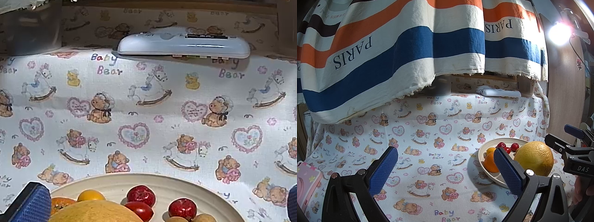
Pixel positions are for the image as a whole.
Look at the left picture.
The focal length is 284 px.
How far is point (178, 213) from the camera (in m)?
0.24
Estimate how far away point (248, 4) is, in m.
0.41
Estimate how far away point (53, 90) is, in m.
0.31
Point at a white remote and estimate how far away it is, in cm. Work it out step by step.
Location: (184, 43)
Opposite edges: (120, 40), (249, 44)
Span in pixels = √((249 - 120)² + (44 - 40)²) = 129 px
Actual span ≈ 13.5 cm
Distance from the camera = focal length · actual span / span in pixels = 284 · 13.5 / 129 = 29.7 cm
